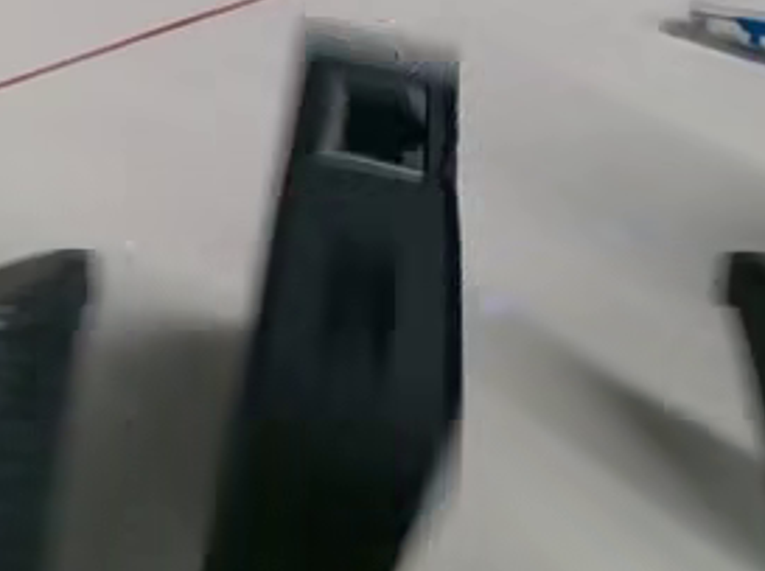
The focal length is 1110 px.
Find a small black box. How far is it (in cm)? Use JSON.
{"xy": [340, 337], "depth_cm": 8.1}
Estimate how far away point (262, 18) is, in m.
0.26
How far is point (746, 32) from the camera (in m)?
0.28
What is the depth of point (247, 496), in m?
0.09
